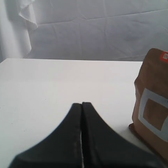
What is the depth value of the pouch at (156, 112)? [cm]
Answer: 27.7 centimetres.
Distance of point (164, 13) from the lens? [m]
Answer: 0.839 metres.
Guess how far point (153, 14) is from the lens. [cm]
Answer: 84.3 centimetres.
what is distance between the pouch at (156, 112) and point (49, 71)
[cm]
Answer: 42.0 centimetres.
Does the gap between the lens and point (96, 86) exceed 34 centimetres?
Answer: Yep.
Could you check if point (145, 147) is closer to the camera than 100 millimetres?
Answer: Nope.
